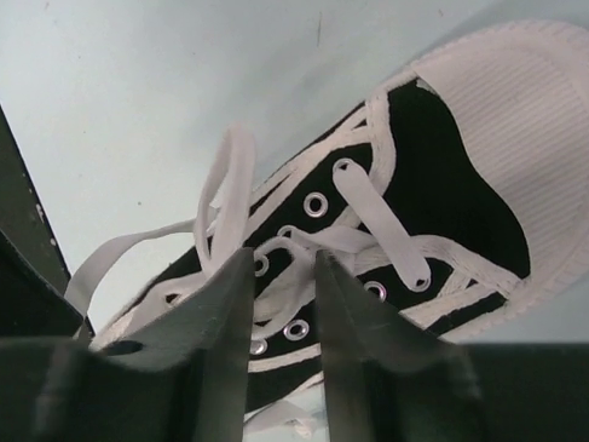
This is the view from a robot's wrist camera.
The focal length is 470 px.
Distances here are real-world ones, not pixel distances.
The distance of point (103, 69) from point (79, 420) is about 0.301 meters.
Point (273, 325) has a depth from the camera of 0.160 meters.
The actual distance between point (323, 296) and point (544, 173) is close to 0.078 meters.
Seen from the camera, point (163, 102) lies at a depth of 0.271 meters.
Between point (51, 191) and point (544, 173), the one more in the foreground is point (544, 173).
